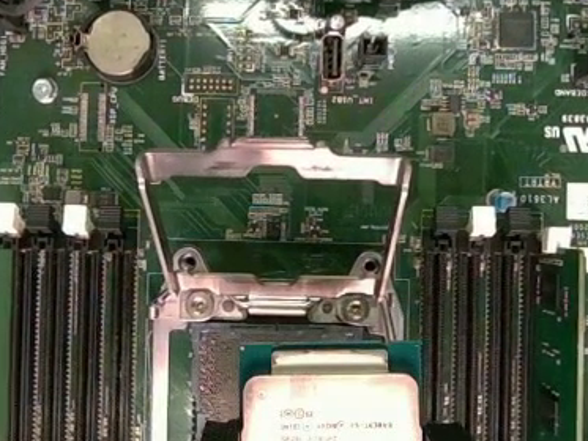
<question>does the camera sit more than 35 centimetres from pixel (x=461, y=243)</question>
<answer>nope</answer>
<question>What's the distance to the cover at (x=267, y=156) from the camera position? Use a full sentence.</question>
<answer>The cover at (x=267, y=156) is at a depth of 13.6 centimetres.</answer>
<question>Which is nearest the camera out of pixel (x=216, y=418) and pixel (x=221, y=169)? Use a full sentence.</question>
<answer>Comparing pixel (x=216, y=418) and pixel (x=221, y=169), the smaller distance from the camera belongs to pixel (x=221, y=169).</answer>
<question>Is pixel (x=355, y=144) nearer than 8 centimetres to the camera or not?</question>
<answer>nope</answer>
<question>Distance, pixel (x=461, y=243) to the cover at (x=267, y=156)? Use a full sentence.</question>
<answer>Measured point to point, pixel (x=461, y=243) and the cover at (x=267, y=156) are 7.6 centimetres apart.</answer>
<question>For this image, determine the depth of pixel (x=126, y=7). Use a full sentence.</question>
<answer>Along the camera's viewing axis, pixel (x=126, y=7) is 19.2 centimetres out.</answer>
